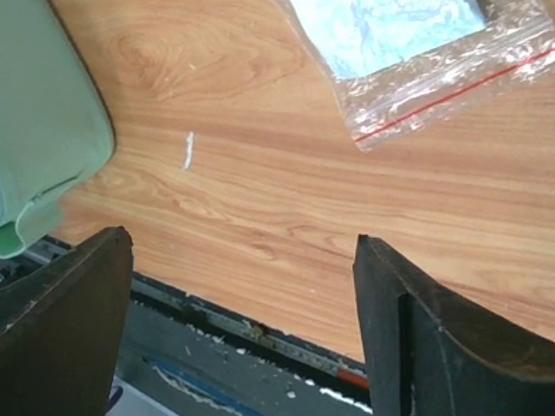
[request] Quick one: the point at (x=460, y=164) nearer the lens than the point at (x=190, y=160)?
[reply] yep
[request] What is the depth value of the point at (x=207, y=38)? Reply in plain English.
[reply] Its depth is about 27.7 cm.
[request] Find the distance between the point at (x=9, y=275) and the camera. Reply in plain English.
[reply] The point at (x=9, y=275) sits about 65.2 cm away.
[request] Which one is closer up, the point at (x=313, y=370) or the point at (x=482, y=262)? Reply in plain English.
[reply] Going with the point at (x=482, y=262).
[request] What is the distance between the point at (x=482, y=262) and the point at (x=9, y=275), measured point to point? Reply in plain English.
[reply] Straight line: 55.7 cm.
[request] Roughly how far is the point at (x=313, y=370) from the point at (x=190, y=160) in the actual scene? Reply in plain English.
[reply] About 14.4 cm apart.
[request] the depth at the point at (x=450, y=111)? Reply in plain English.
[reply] 21.1 cm from the camera.
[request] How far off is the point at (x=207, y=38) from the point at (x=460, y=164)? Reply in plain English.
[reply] I'd say 13.0 cm.
